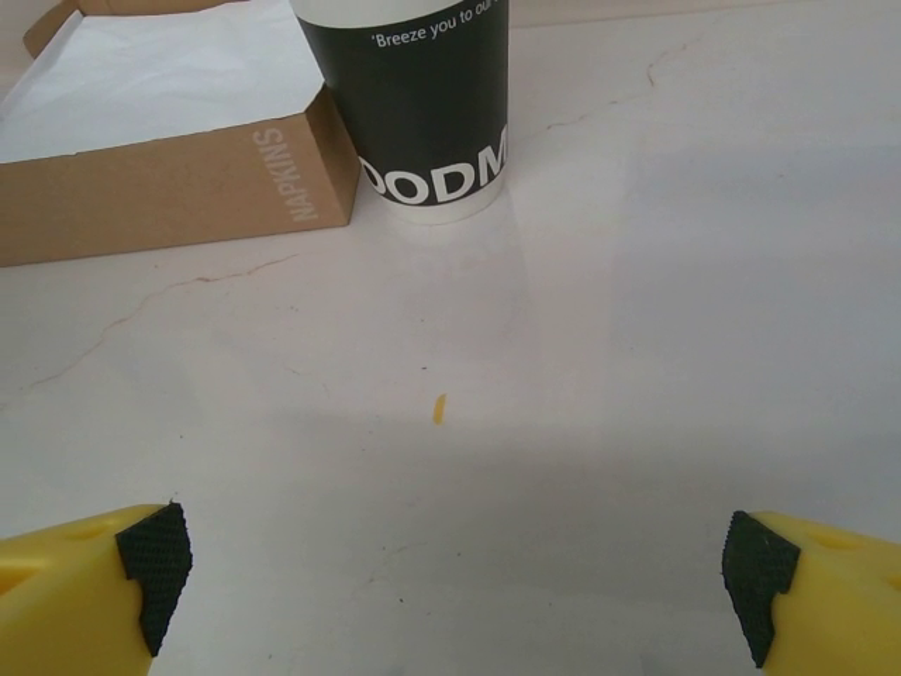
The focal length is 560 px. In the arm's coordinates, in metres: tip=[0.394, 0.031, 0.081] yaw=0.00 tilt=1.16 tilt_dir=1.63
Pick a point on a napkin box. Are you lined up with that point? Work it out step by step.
Napkin box: at (169, 141)
Spot straight below the gripper: (491, 627)
Error right in the image ≈ -0.123 m
Error up in the image ≈ 0.174 m
Image right, in the arm's axes = (cos(yaw), sin(yaw)) = (cos(0.00), sin(0.00)) = (1.000, 0.000)
Image up, in the arm's axes = (-sin(yaw), cos(yaw)) = (0.000, 1.000)
Move = error right * image right + error up * image up = -0.123 * (1.000, 0.000) + 0.174 * (0.000, 1.000) = (-0.123, 0.174) m
Goal = tip + move = (0.394, 0.031) + (-0.123, 0.174) = (0.271, 0.205) m
Distance to move = sqrt((-0.123)^2 + 0.174^2) = 0.213 m
Lined up (within 0.02 m)? 0.213 >= 0.02, so no
